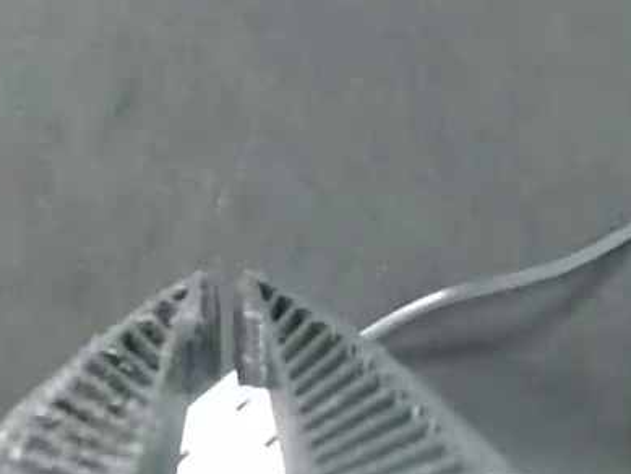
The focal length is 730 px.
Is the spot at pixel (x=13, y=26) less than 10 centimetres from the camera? nope
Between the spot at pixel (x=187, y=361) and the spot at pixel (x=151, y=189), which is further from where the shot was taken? the spot at pixel (x=151, y=189)
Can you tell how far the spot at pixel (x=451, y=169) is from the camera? 25.5 centimetres
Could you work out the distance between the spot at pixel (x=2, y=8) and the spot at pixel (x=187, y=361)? 19.9 centimetres
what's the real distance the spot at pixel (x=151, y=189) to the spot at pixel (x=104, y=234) 2.1 centimetres
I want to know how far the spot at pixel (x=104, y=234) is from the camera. 23.0 centimetres
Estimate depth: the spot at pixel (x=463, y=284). 24.1 centimetres
